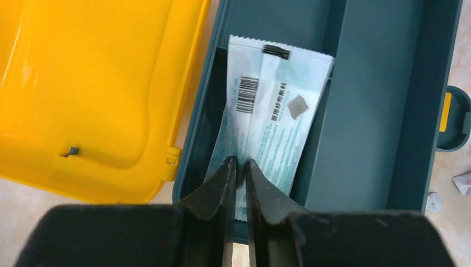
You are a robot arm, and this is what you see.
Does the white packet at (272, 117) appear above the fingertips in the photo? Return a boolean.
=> True
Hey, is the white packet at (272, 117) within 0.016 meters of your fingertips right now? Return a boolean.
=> False
